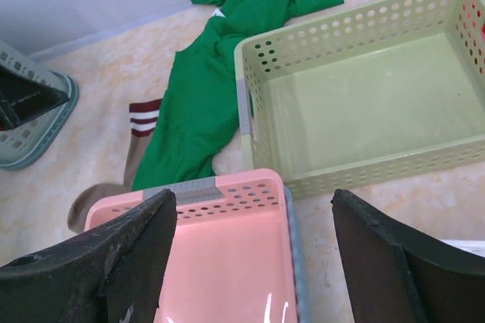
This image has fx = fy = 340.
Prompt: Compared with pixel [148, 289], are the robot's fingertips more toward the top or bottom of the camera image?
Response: top

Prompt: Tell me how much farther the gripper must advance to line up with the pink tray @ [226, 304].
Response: 2.5 centimeters

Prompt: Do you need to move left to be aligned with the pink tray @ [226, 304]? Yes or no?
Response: yes

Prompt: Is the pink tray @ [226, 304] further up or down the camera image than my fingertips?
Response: down

